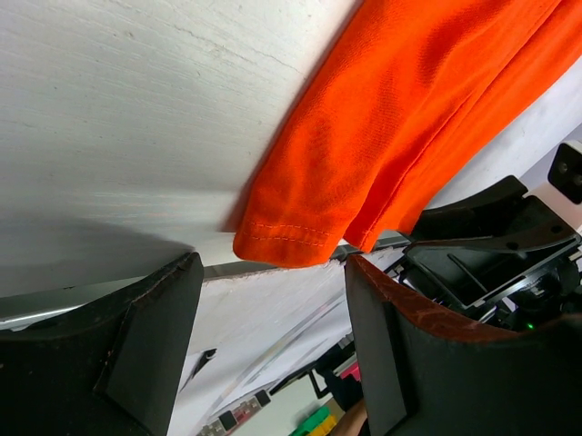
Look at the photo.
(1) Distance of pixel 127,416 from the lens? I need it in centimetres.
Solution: roughly 8.3 cm
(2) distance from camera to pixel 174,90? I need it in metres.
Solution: roughly 0.085 m
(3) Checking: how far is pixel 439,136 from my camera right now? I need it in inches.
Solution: roughly 7.2 in
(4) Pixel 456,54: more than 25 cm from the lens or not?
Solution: no
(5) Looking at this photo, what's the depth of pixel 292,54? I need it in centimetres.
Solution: roughly 9.8 cm
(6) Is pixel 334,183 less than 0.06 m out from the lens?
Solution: no
